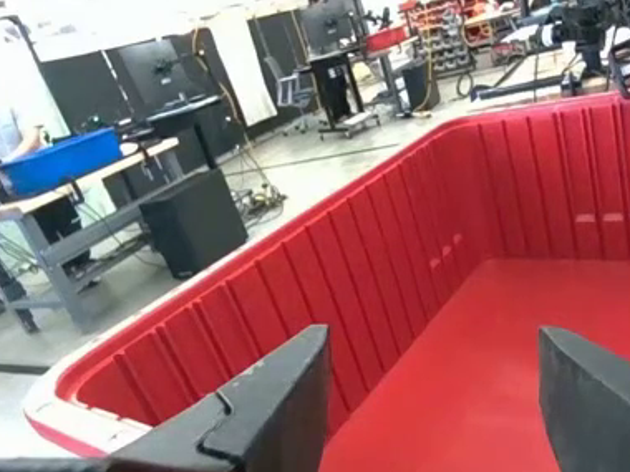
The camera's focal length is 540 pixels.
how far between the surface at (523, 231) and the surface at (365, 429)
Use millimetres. 314 mm.
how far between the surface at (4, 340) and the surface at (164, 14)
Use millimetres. 3044 mm.
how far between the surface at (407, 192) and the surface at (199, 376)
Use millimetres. 294 mm.
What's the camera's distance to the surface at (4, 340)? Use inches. 154.4 in.
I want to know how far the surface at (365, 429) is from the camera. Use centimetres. 47.3 cm.
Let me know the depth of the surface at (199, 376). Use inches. 15.0 in.
